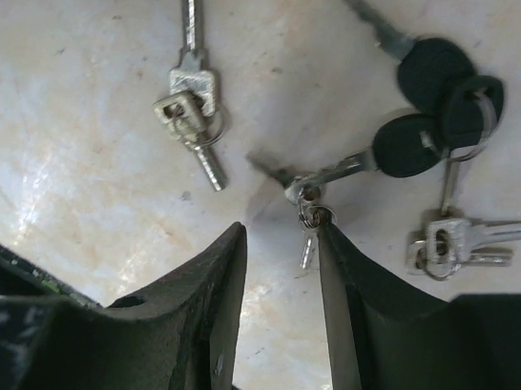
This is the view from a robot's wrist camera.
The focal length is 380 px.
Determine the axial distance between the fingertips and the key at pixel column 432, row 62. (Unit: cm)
approximately 2.2 centimeters
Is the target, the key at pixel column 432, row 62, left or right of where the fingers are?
right
